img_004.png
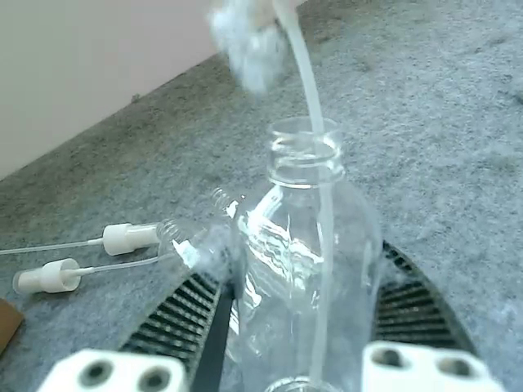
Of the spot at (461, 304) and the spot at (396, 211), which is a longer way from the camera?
The spot at (396, 211)
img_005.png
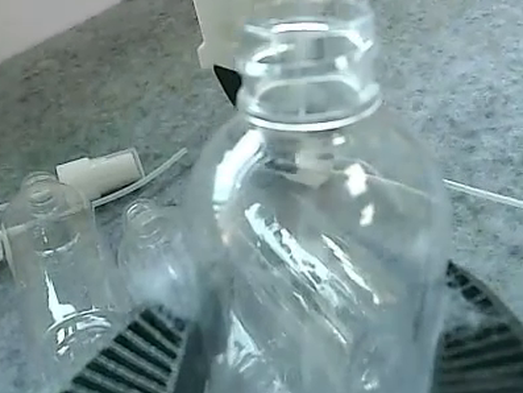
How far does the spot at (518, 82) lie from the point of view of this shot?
Approximately 30.4 cm
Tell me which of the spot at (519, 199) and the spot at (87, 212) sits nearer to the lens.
The spot at (519, 199)
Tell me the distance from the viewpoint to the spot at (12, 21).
Approximately 42.8 cm
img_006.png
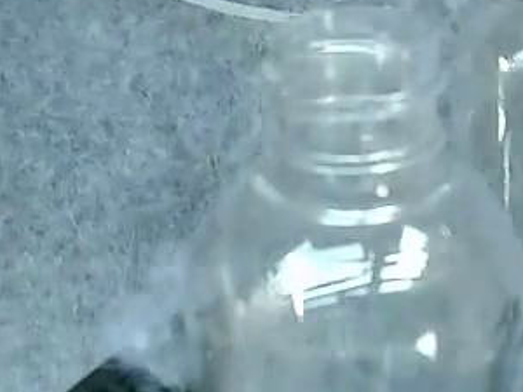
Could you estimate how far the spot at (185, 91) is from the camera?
Approximately 21.5 cm
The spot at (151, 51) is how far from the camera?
Approximately 21.3 cm
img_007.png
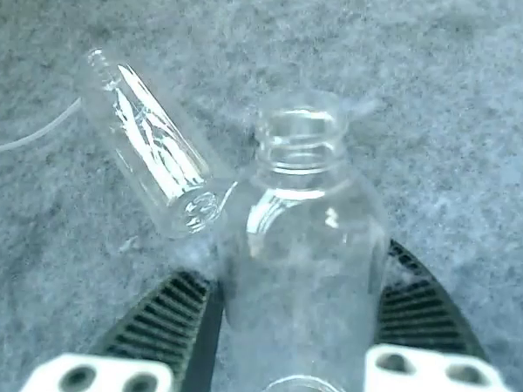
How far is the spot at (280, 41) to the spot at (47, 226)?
Approximately 16.4 cm
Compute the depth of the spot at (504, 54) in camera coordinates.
Approximately 21.6 cm
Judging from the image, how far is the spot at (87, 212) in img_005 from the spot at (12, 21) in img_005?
Approximately 20.8 cm
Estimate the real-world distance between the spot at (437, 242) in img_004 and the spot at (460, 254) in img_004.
Approximately 1.5 cm
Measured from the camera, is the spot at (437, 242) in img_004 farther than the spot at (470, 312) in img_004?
Yep
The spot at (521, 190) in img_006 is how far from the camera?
Approximately 21.8 cm
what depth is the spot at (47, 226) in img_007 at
Approximately 19.7 cm
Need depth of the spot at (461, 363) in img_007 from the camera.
Approximately 7.5 cm
